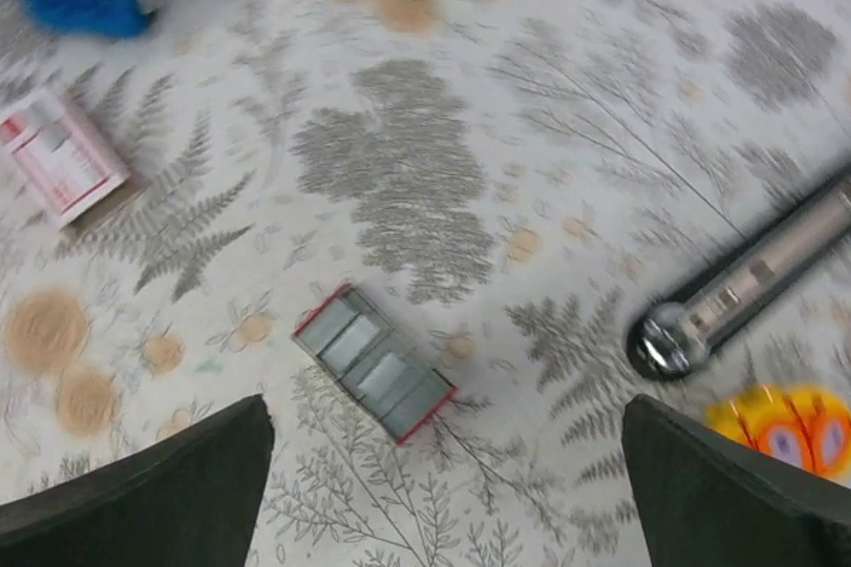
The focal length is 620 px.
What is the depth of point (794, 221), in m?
0.269
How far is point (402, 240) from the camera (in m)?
0.293
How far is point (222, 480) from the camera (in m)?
0.118
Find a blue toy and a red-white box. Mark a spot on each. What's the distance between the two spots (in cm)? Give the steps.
Blue toy: at (121, 23), depth ≈ 29.8 cm
Red-white box: at (67, 161), depth ≈ 28.5 cm
Gap in the image plane ≈ 7.4 cm
Depth gap = 29.8 - 28.5 = 1.3 cm
Straight-line distance = √(gap in the image plane² + depth gap²) = √(7.4² + 1.3²) = 7.5 cm
